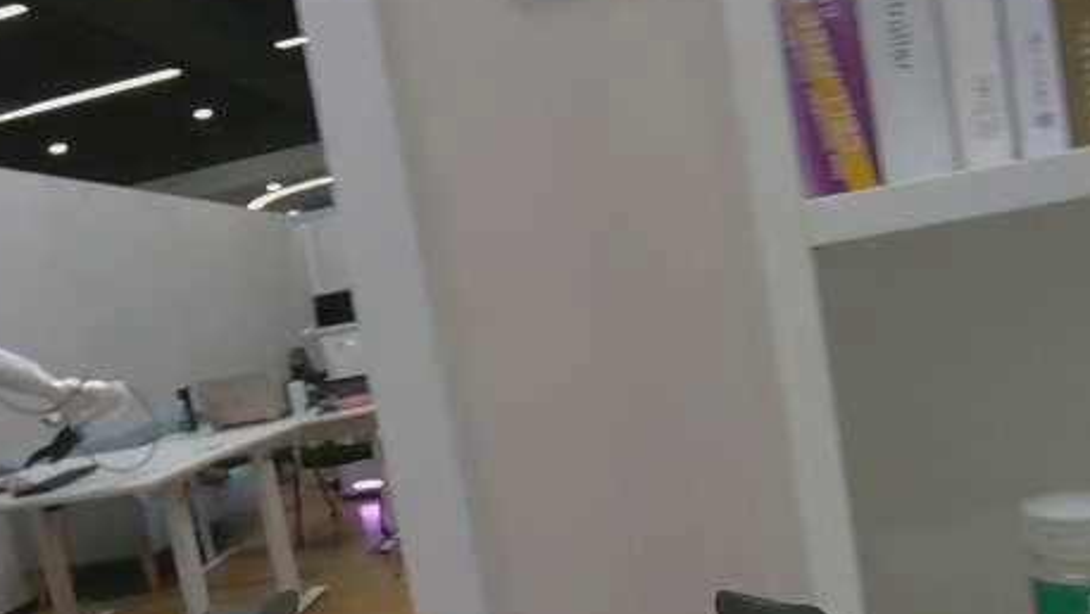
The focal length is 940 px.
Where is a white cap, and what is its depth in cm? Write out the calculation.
Pixel: (1079, 524)
Endpoints: (1078, 493), (1078, 560)
Size in pixels = 560 - 493 = 67 px
True size ≈ 2.9 cm
Distance from the camera = focal length * true size / size in pixels = 940 * 2.9 / 67 = 40.7 cm
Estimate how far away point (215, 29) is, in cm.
664.8
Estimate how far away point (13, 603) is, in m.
4.202
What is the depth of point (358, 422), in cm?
439.5
